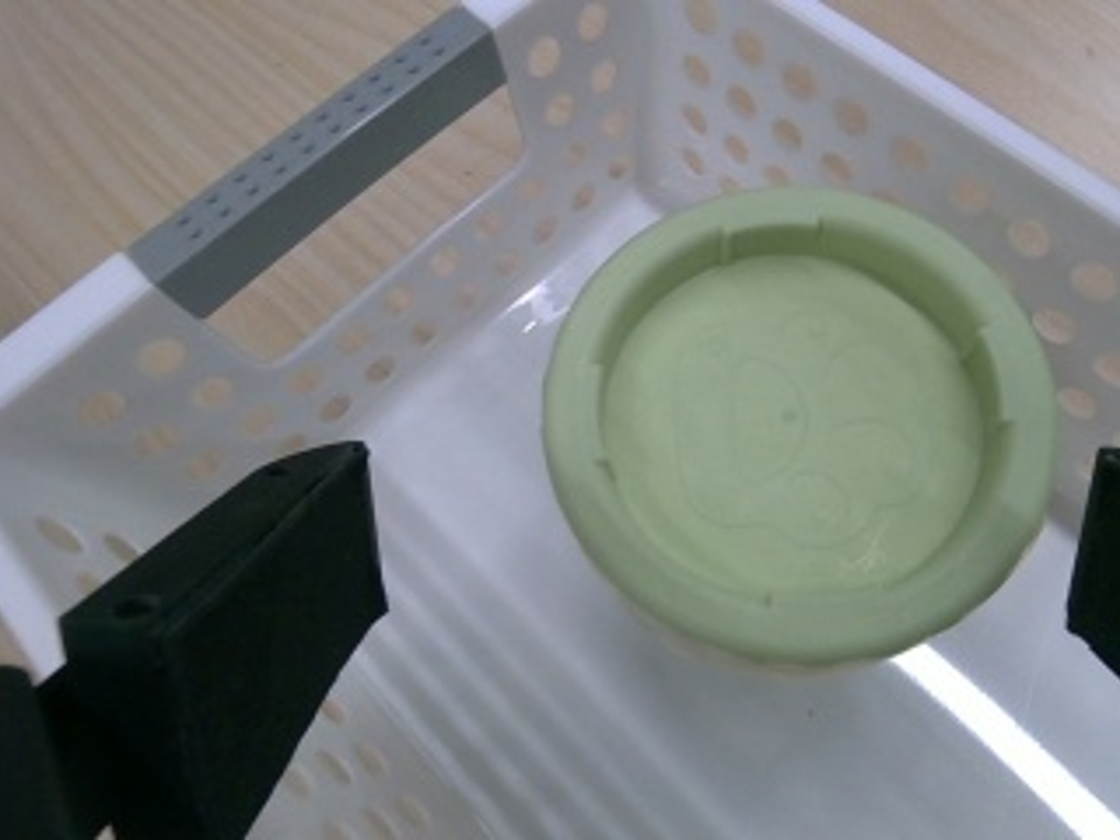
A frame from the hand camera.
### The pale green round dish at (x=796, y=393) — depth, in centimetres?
12.7 centimetres

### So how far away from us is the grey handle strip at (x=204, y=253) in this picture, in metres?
0.136 metres

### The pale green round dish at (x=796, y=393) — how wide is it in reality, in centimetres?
7.7 centimetres

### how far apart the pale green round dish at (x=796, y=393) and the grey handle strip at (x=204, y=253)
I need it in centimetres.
10.8 centimetres

